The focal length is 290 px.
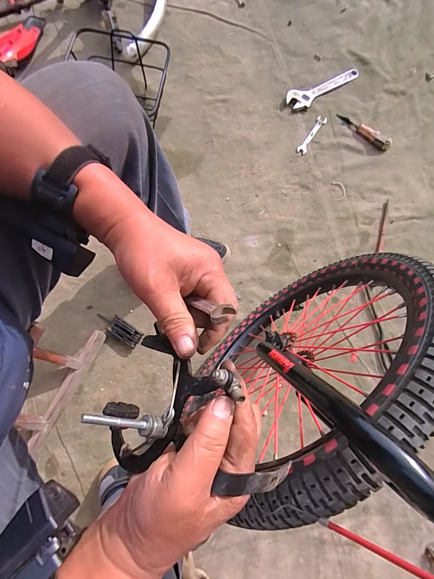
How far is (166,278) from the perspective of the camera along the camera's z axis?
0.22m

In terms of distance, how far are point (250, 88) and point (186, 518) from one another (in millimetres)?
1029

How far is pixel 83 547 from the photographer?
197 millimetres

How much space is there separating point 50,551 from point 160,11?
52.26 inches

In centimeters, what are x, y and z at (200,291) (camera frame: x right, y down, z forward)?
(-1.4, 0.2, 23.4)

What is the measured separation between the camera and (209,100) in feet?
2.81

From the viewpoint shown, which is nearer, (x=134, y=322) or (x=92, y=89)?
(x=92, y=89)

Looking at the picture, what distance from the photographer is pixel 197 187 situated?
813mm

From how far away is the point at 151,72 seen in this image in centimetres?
84.0

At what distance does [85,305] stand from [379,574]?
3.048ft

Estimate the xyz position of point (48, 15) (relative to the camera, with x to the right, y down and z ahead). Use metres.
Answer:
(-0.534, -0.869, 0.910)

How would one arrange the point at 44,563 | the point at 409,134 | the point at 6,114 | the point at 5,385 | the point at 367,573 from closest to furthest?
the point at 44,563 < the point at 6,114 < the point at 5,385 < the point at 367,573 < the point at 409,134

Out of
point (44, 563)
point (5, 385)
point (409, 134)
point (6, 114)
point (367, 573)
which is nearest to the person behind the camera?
point (44, 563)

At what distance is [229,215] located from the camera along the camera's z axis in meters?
0.81

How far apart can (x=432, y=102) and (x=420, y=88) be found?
0.06 meters

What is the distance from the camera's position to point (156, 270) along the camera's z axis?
0.22 m

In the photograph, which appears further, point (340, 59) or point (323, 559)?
point (340, 59)

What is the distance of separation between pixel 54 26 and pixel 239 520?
1351 millimetres

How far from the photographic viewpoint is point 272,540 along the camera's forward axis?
2.130 ft

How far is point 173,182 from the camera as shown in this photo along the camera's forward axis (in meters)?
0.52

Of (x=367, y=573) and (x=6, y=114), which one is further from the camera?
(x=367, y=573)

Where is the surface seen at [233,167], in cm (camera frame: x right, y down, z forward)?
(4.8, -35.4, 83.5)

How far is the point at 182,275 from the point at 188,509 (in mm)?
153
